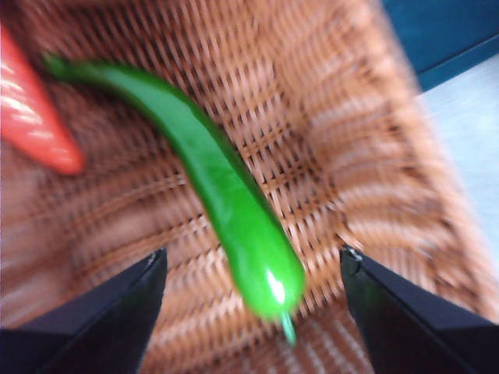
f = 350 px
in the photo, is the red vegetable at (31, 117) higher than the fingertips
Yes.
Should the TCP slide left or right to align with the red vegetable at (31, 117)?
Left.
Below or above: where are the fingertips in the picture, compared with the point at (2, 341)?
Above.
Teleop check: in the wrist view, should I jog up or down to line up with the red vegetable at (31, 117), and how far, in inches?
Up 1.8 in.
